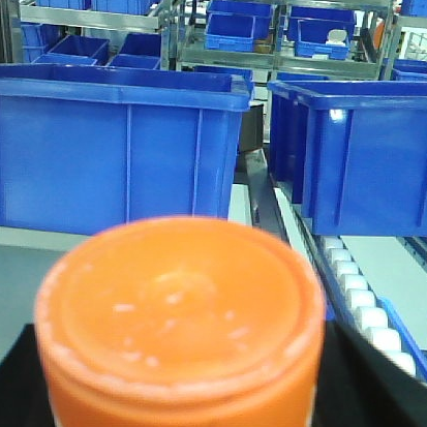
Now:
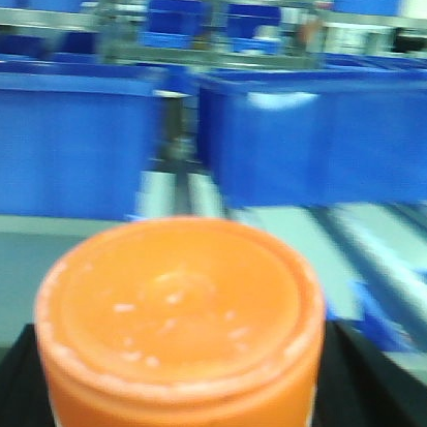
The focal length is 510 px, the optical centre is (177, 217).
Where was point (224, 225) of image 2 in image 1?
moved
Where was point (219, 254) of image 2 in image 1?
moved
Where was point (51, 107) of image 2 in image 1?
[132, 120]
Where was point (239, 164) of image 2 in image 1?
[325, 184]
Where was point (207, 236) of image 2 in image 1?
moved
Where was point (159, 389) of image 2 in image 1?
moved
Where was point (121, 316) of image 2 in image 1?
moved
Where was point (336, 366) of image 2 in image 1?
on the gripper
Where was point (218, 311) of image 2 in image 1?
moved
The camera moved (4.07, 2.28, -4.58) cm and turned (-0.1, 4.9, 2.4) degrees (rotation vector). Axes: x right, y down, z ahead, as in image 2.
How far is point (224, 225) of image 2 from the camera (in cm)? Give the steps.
Same point in image 1: it moved, so can't triangulate
Depth by eye ≈ 9.8 cm
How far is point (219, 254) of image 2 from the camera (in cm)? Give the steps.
Same point in image 1: it moved, so can't triangulate
Depth by eye ≈ 9.2 cm
